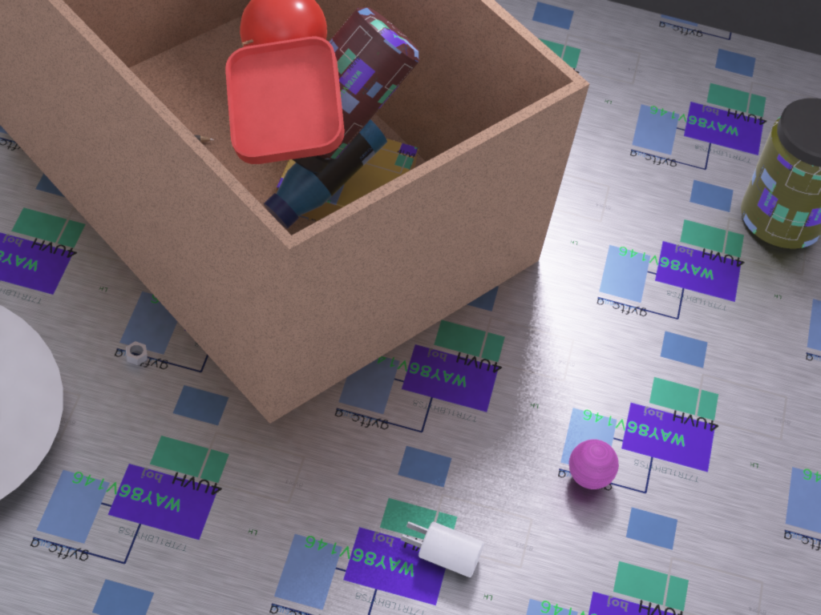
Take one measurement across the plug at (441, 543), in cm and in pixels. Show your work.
Physical span: about 2.8 cm
Edge pixels: (434, 562), (448, 528)
Span in the image = sqrt((448 - 434)^2 + (562 - 528)^2) = 37 px
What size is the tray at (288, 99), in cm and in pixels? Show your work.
Physical span: about 9.0 cm
Edge pixels: (229, 106), (340, 94)
Span in the image = sqrt((340 - 229)^2 + (106 - 94)^2) = 112 px
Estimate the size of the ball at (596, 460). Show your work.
Physical span: about 3.9 cm
Edge pixels: (576, 481), (610, 447)
Span in the image = sqrt((610 - 576)^2 + (481 - 447)^2) = 48 px
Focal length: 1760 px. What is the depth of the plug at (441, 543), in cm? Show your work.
Depth = focal length * physical span / span in the image = 1760 * 2.8 / 37 = 133.2 cm
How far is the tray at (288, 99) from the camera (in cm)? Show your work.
Depth = focal length * physical span / span in the image = 1760 * 9.0 / 112 = 141.4 cm
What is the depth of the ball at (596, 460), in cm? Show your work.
Depth = focal length * physical span / span in the image = 1760 * 3.9 / 48 = 143.0 cm
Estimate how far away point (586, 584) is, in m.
1.36
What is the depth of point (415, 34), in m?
1.53
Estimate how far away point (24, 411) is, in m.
1.39
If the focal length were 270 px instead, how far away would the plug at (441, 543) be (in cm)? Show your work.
Depth = focal length * physical span / span in the image = 270 * 2.8 / 37 = 20.4 cm
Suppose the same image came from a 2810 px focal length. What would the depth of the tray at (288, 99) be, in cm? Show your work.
Depth = focal length * physical span / span in the image = 2810 * 9.0 / 112 = 225.8 cm
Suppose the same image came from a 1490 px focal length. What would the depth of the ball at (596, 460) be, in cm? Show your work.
Depth = focal length * physical span / span in the image = 1490 * 3.9 / 48 = 121.1 cm
